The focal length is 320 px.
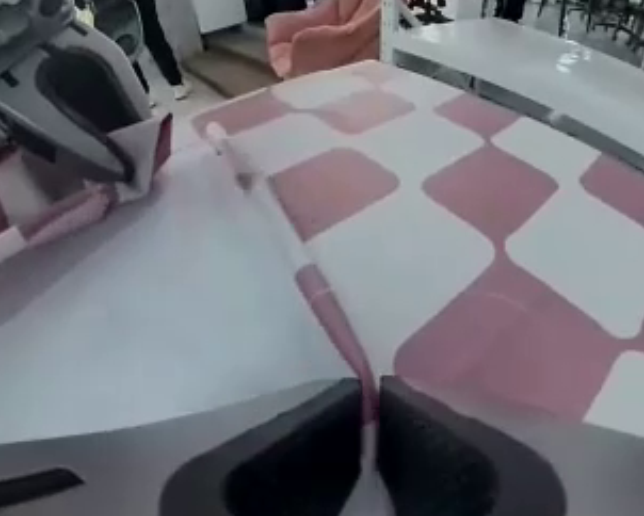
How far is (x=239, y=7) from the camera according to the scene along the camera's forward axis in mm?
2716

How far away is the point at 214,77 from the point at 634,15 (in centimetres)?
478.1

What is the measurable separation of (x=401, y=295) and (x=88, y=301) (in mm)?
162

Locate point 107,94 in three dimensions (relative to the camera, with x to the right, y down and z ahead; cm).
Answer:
(-15.6, -10.9, 19.5)

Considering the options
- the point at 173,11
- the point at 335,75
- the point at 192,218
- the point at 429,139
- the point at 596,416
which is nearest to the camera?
the point at 596,416

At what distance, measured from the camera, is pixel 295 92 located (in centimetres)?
30.0

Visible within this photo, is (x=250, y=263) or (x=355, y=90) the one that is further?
(x=355, y=90)

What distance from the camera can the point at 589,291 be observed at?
125mm

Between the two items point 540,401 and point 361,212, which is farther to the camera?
point 361,212

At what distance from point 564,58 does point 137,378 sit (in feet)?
3.817

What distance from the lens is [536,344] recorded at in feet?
0.381

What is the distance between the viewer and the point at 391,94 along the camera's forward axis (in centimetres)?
27.9

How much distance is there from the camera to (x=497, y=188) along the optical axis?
0.587ft

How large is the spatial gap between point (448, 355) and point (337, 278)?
0.061 m

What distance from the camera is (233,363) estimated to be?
0.132m

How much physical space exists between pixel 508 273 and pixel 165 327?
163 mm

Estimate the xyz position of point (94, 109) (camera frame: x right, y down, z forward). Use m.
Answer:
(-0.167, -0.100, 0.198)

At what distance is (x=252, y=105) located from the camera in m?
0.289

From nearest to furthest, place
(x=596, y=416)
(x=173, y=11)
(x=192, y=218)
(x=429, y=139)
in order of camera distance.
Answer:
(x=596, y=416), (x=192, y=218), (x=429, y=139), (x=173, y=11)

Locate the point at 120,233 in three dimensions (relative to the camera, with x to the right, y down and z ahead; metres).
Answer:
(-0.127, -0.013, 0.191)

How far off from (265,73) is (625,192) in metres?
2.444

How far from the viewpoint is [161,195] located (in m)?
0.211

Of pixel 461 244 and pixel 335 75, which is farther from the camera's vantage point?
pixel 335 75
